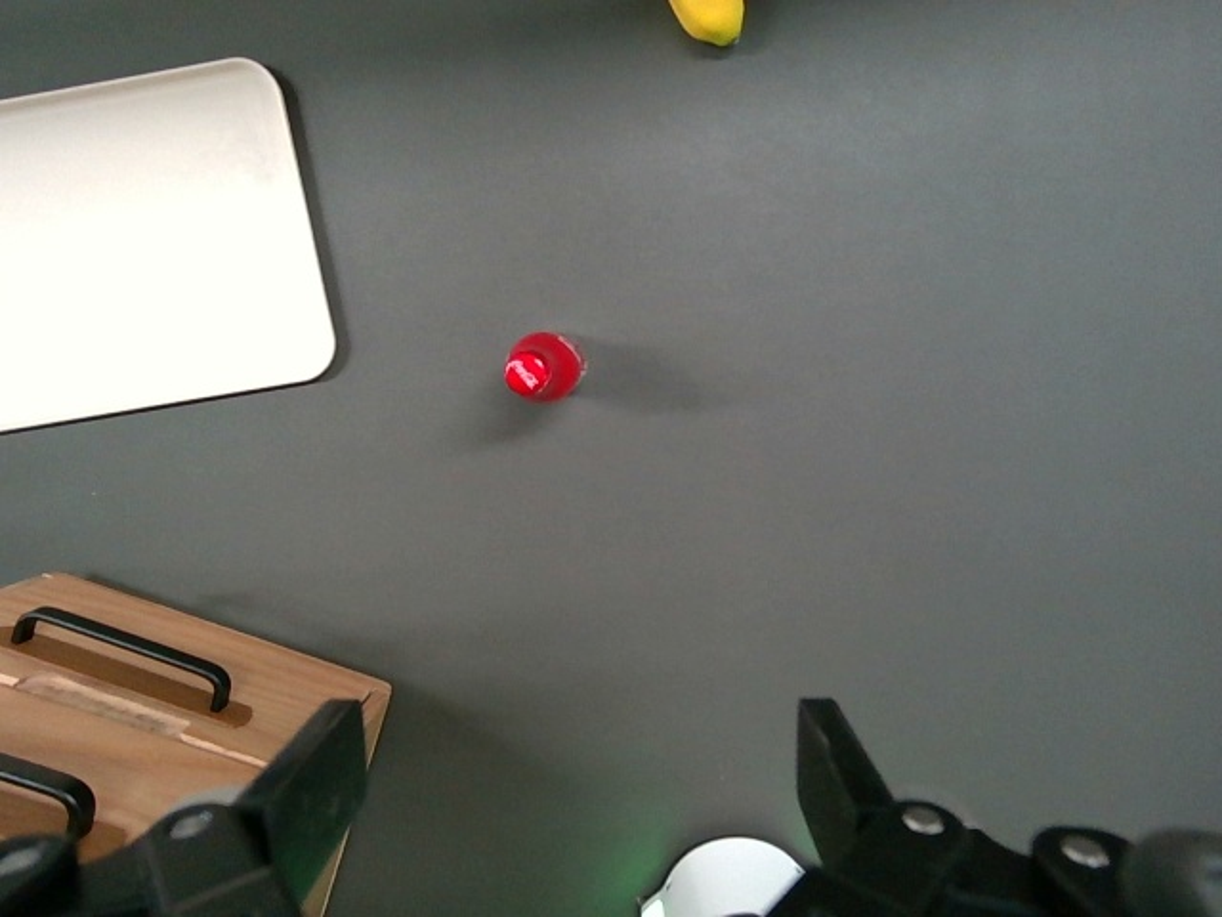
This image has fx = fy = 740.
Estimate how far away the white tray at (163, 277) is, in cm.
61.7
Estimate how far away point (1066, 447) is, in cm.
65.0
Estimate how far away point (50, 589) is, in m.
0.654
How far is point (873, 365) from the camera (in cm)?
64.2
